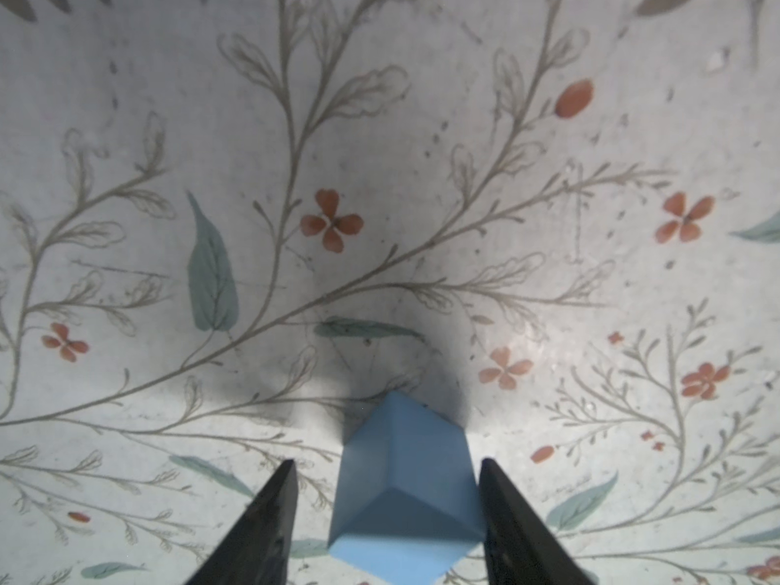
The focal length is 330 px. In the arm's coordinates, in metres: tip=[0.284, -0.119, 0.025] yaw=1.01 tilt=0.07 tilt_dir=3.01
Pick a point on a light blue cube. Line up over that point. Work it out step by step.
Light blue cube: at (405, 485)
Where the gripper would land: (384, 481)
Error right in the picture ≈ 0.005 m
Error up in the picture ≈ 0.016 m
Picture right, in the arm's axes = (cos(yaw), sin(yaw)) = (cos(1.01), sin(1.01)) = (0.532, 0.847)
Picture up, in the arm's axes = (-sin(yaw), cos(yaw)) = (-0.847, 0.532)
Move = error right * picture right + error up * picture up = 0.005 * (0.532, 0.847) + 0.016 * (-0.847, 0.532) = (-0.011, 0.013) m
New position = tip + move = (0.284, -0.119) + (-0.011, 0.013) = (0.273, -0.106) m
Distance to move = sqrt((-0.011)^2 + 0.013^2) = 0.017 m
Lined up already (within 0.02 m)? 0.017 < 0.02, so yes
